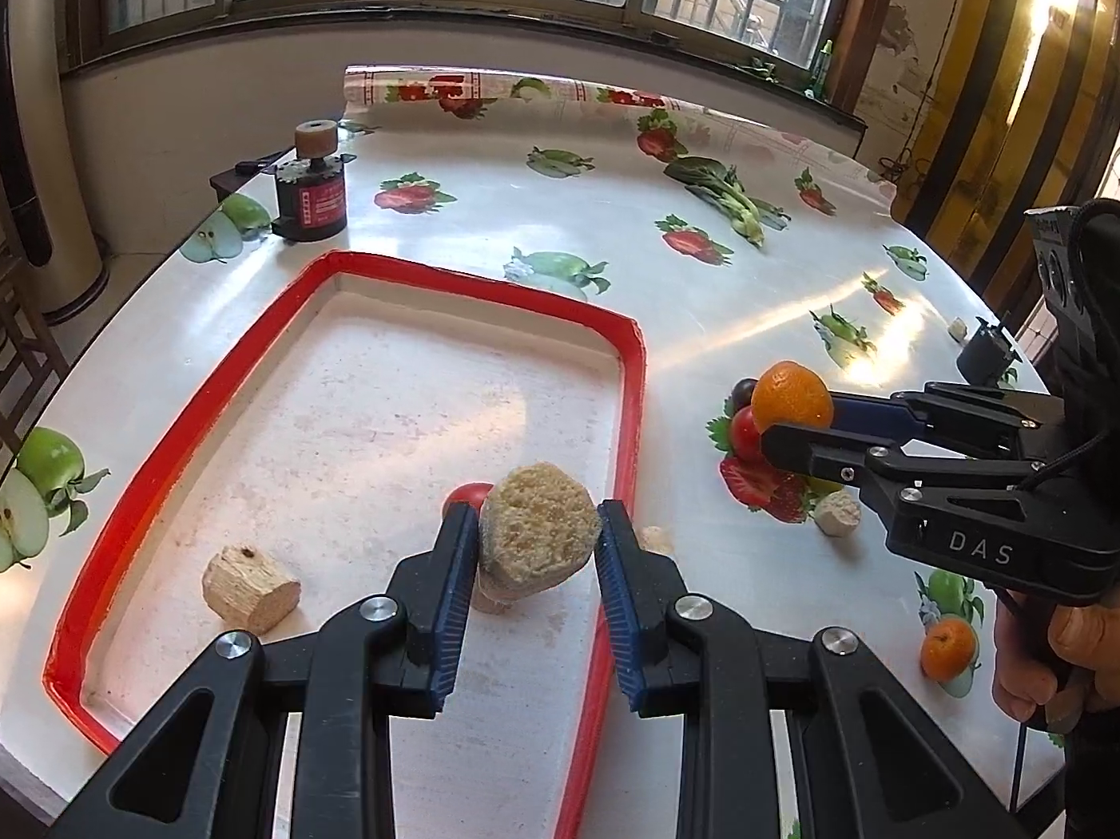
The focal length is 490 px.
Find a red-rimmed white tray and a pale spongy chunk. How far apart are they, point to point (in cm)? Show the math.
Red-rimmed white tray: at (383, 385), depth ~ 25.8 cm
Pale spongy chunk: at (538, 521), depth ~ 10.6 cm
Offset in the image plane ~ 8.8 cm
Depth offset = 25.8 - 10.6 = 15.2 cm
Distance = sqrt(offset in the image plane**2 + depth offset**2) = sqrt(8.8**2 + 15.2**2) = 17.6 cm
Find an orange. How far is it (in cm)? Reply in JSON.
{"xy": [791, 392], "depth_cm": 17.0}
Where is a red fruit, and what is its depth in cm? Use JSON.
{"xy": [742, 431], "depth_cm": 25.4}
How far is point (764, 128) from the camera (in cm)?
58.7
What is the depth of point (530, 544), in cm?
10.3
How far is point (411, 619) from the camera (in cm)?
7.4
